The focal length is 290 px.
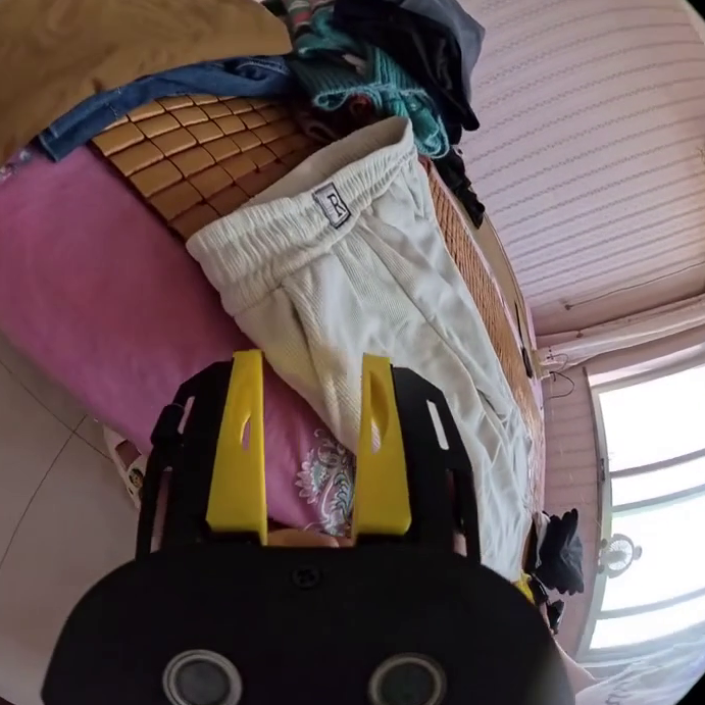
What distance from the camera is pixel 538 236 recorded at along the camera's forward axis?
1.922 metres

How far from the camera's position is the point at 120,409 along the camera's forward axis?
0.134 m

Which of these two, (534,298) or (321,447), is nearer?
(321,447)

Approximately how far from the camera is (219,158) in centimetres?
20.9

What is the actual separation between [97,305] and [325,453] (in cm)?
20.2

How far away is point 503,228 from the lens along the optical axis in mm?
1967

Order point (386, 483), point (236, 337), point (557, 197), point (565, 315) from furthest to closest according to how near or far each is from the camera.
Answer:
1. point (565, 315)
2. point (557, 197)
3. point (236, 337)
4. point (386, 483)

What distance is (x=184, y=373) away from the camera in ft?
0.531

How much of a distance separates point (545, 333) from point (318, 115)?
9.512ft

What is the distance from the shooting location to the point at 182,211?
0.173 meters

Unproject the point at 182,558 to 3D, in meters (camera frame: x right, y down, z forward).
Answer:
(-0.033, 0.042, 0.043)

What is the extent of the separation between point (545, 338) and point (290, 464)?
2925mm

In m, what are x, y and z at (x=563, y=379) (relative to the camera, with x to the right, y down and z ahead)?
(1.993, 0.246, 2.326)

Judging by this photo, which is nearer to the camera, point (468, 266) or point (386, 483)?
point (386, 483)

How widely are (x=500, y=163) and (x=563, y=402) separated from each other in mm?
2009

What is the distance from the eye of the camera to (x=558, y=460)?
76.51 inches

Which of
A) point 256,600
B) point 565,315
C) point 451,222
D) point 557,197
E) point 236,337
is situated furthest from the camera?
point 565,315

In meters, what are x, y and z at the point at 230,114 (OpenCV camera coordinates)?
(-0.125, -0.260, 0.229)

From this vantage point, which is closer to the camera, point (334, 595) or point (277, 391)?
point (334, 595)

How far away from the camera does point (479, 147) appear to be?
5.204 ft

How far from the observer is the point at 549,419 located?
86.19 inches

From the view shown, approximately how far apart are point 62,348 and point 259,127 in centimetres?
30.7

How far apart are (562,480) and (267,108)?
8.858ft
